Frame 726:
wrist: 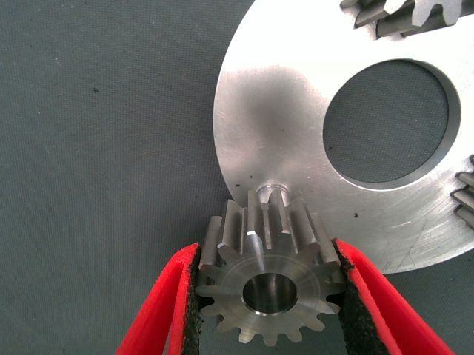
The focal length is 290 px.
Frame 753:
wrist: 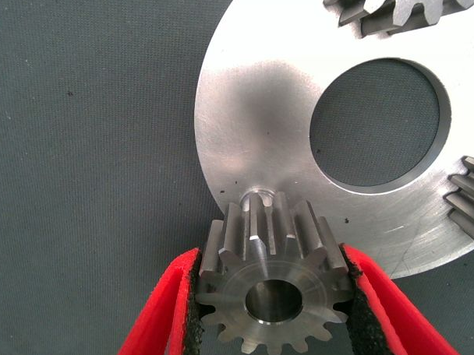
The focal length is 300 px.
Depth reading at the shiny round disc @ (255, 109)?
~11.0 cm

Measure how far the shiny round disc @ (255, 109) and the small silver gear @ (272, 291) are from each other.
~6.3 cm

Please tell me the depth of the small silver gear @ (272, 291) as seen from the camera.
~8.6 cm

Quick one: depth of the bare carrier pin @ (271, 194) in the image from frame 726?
~10.3 cm

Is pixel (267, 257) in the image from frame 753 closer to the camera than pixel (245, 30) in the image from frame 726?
Yes

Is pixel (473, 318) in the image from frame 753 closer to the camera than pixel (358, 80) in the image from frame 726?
No

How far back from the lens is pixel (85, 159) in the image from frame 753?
~12.9 cm

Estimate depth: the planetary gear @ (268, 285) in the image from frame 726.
~8.6 cm

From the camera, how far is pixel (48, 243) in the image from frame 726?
~15.0 cm

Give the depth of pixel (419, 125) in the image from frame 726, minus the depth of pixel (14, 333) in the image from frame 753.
-5.4 cm

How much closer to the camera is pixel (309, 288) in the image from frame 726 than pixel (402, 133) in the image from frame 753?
3.5 cm

